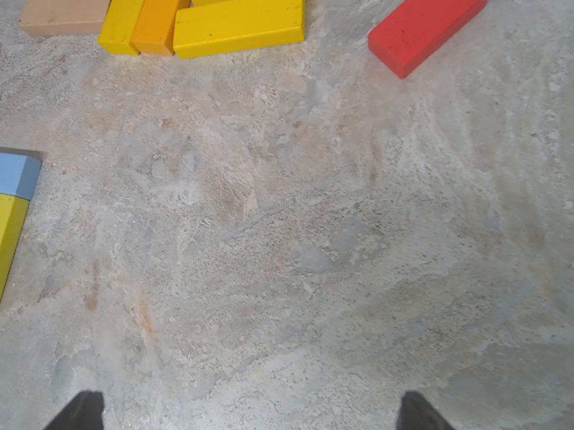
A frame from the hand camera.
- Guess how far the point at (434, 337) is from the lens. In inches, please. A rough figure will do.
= 8
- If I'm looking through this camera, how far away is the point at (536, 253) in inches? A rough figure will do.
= 8
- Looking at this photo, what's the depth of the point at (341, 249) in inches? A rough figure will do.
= 9
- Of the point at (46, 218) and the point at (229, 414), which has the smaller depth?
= point at (229, 414)
